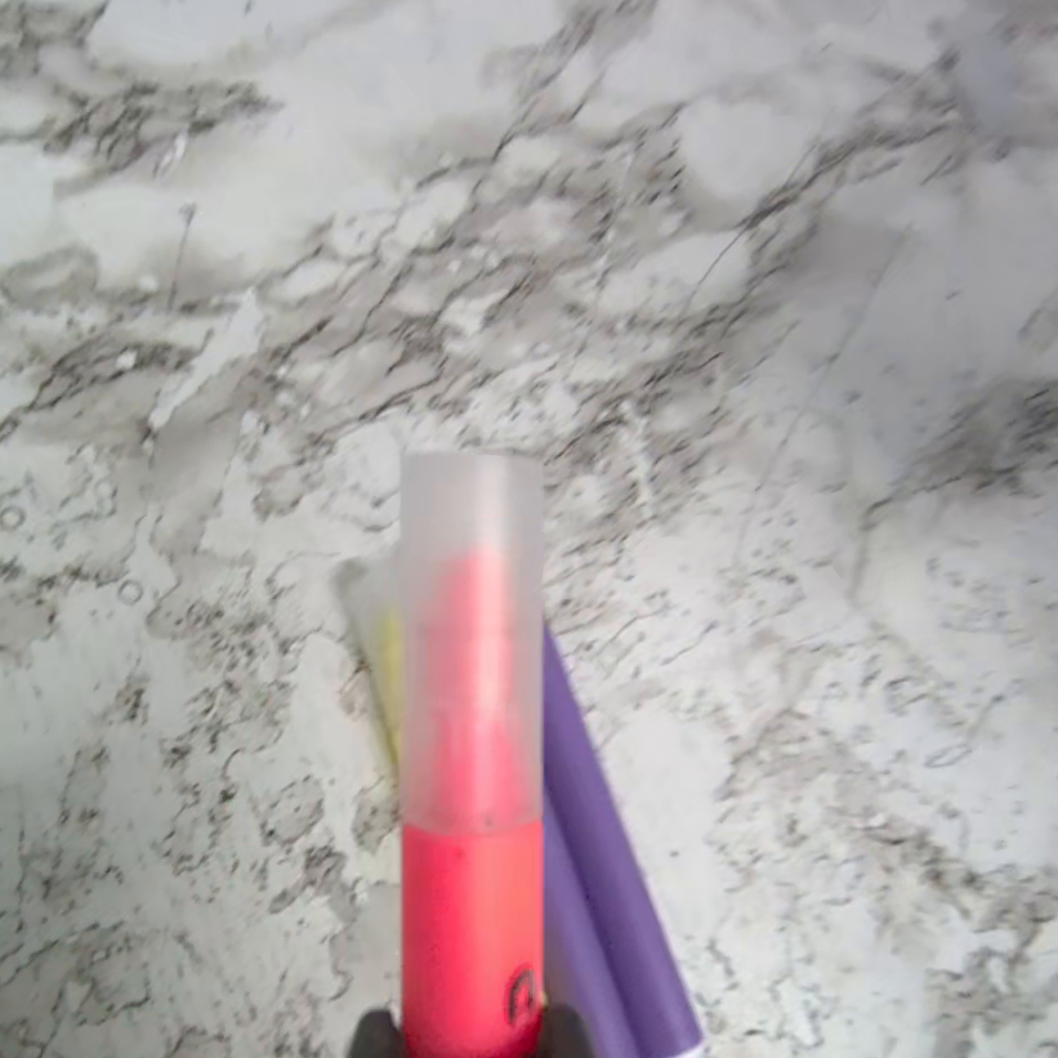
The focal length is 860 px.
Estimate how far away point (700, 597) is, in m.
0.24
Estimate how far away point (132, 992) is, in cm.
16.8
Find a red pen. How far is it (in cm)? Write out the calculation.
Location: (469, 759)
Opposite edges: (403, 888), (541, 887)
Apparent size = √((541 - 403)² + (888 - 887)²) = 138 px
Actual size ≈ 1.3 cm
Depth = focal length · actual size / apparent size = 860 · 1.3 / 138 = 8.1 cm
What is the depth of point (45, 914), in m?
0.17
